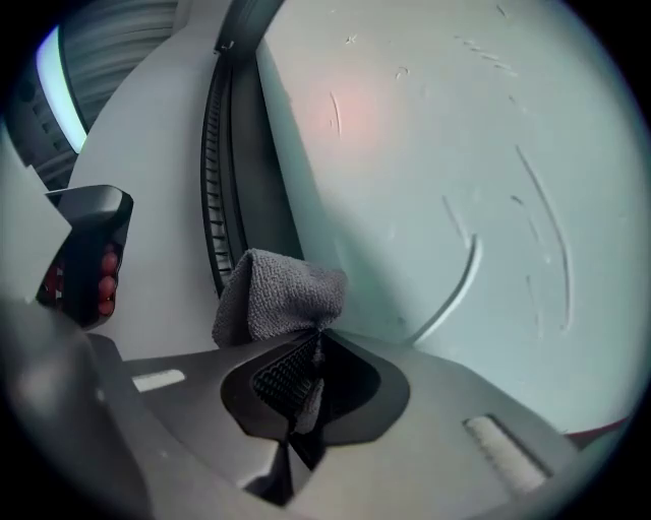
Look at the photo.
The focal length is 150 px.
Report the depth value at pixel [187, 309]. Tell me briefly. Approximately 6.7 inches.
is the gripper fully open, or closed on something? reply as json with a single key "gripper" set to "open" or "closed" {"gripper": "closed"}
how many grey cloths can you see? just one
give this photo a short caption gripper holding a grey cloth by a whiteboard-like surface
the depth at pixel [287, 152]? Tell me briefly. Pixel [287, 152] sits about 6.2 inches away.
